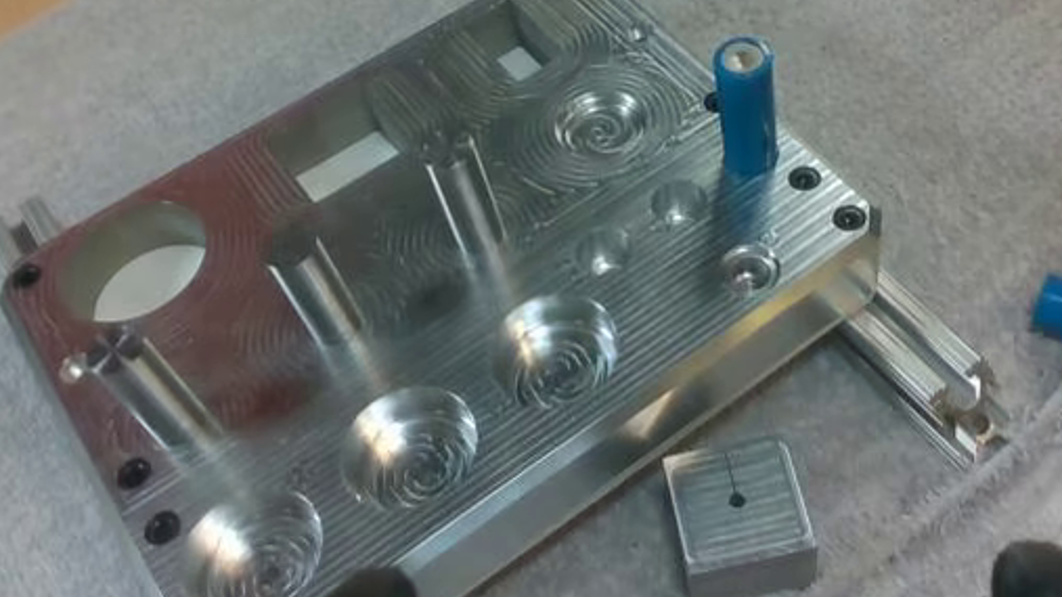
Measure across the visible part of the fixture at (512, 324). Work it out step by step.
Real size ~ 24.4 cm
Edges: (116, 510), (835, 174)
Apparent size = sqrt((835 - 116)**2 + (510 - 174)**2) = 794 px
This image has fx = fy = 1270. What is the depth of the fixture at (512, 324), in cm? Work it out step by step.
Depth = focal length * real size / apparent size = 1270 * 24.4 / 794 = 39.0 cm
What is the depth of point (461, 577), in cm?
37.9
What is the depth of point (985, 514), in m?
0.405
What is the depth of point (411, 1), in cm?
57.8
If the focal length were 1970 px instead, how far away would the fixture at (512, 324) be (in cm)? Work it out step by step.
Depth = focal length * real size / apparent size = 1970 * 24.4 / 794 = 60.5 cm
